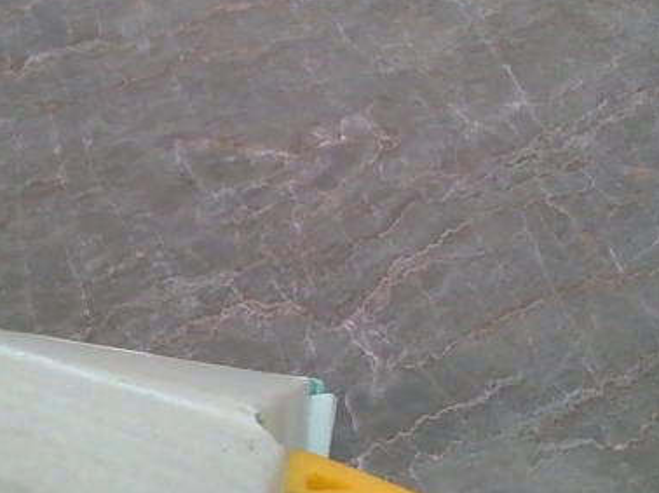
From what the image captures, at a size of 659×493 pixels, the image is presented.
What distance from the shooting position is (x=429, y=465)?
20.3 centimetres

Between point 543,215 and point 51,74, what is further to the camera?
point 51,74

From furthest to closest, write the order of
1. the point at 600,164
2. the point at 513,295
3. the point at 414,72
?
the point at 414,72 > the point at 600,164 > the point at 513,295

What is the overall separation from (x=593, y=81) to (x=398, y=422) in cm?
16.5

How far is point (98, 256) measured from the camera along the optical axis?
0.23 m

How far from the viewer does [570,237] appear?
0.24m

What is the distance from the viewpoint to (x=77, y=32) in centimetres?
29.3

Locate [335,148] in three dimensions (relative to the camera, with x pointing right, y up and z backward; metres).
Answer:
(0.002, 0.038, -0.262)

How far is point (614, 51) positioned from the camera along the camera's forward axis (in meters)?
0.29

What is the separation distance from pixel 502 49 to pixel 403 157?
73 millimetres

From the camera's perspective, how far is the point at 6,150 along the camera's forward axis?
0.849 ft

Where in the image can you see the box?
(0,459)

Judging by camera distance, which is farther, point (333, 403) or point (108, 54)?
point (108, 54)

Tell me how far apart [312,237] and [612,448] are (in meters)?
0.11

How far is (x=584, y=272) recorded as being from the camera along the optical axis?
237 mm

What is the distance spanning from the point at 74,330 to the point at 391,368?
4.12 inches

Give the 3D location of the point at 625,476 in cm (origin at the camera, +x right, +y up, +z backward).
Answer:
(8.4, -6.6, -20.4)

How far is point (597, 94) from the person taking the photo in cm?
27.8
